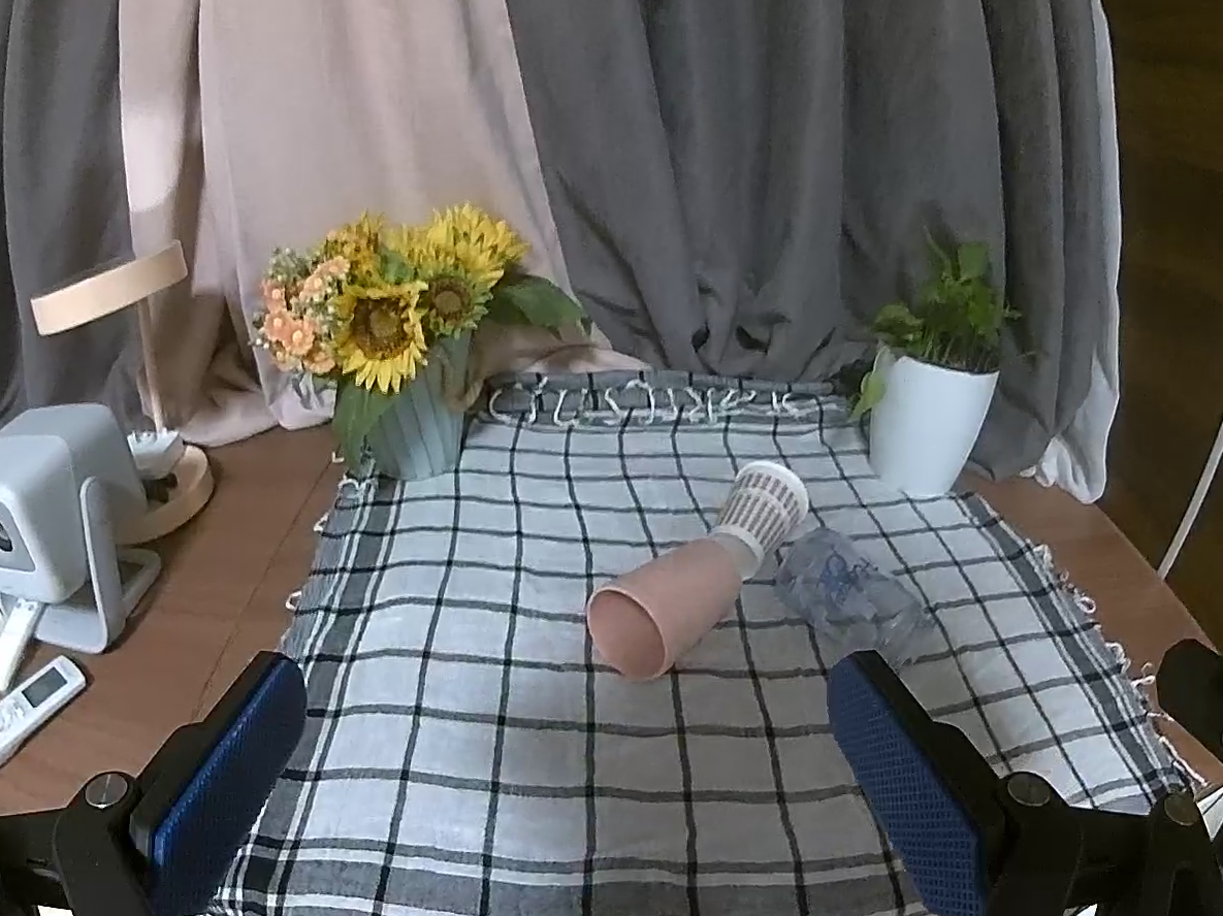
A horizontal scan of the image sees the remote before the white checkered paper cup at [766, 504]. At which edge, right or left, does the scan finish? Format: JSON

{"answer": "right"}

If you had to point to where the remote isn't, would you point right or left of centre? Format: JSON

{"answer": "right"}

